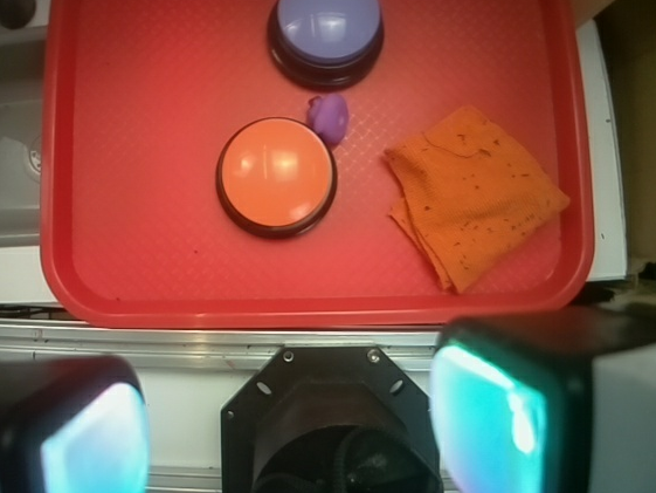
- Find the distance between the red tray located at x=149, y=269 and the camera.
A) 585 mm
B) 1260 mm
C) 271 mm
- C
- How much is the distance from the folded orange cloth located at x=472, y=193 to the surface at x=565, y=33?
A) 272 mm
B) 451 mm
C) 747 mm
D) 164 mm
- D
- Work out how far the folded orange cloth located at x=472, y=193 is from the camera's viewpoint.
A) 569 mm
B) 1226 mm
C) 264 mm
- C
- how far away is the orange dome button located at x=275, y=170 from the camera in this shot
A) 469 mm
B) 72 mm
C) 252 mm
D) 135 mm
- C
